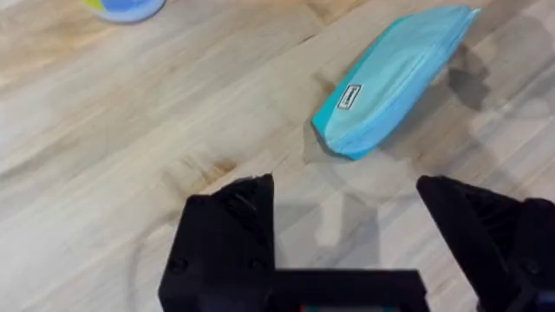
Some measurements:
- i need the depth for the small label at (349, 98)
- 33.0 centimetres
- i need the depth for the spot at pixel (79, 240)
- 33.0 centimetres
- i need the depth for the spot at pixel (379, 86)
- 30.8 centimetres
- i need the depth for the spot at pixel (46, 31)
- 37.8 centimetres
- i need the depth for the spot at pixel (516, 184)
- 40.7 centimetres
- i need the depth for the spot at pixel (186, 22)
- 40.3 centimetres
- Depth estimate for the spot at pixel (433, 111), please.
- 41.6 centimetres
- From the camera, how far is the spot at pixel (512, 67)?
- 44.7 centimetres
